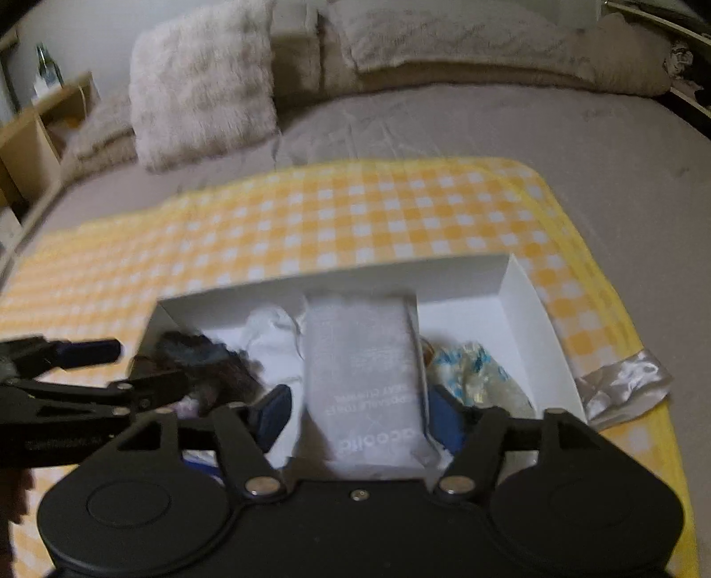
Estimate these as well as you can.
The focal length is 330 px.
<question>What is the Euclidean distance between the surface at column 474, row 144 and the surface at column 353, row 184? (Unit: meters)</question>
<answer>0.217 m</answer>
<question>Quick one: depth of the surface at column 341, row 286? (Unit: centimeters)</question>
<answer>26.6 cm</answer>
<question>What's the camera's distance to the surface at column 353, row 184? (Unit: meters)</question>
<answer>0.407 m</answer>
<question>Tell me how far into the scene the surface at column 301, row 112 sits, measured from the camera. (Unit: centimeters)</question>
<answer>63.1 cm</answer>
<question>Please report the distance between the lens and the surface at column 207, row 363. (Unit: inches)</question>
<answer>8.8 in</answer>
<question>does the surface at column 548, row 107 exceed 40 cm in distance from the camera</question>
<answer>Yep</answer>
